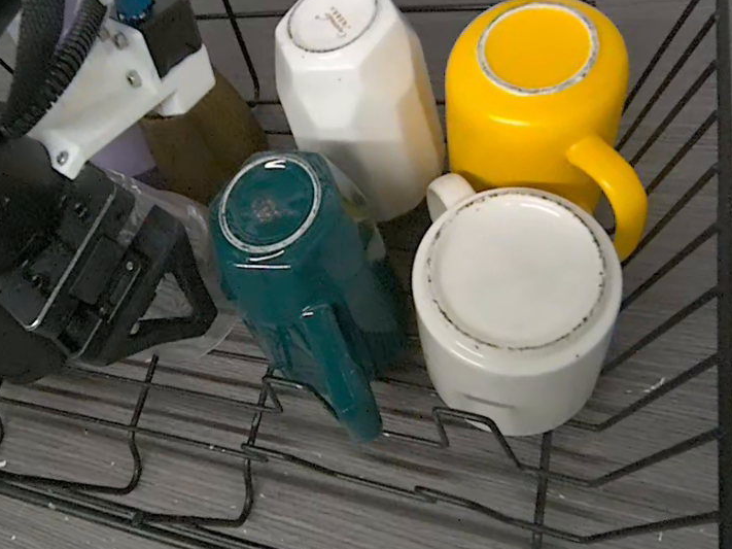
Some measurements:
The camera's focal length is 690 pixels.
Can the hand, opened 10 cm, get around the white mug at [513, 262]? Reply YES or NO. YES
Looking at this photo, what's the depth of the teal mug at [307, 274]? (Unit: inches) 11.5
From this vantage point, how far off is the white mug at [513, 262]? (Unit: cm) 28.6
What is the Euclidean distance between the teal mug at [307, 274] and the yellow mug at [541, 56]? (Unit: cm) 14.0
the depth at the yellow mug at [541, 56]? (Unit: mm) 308
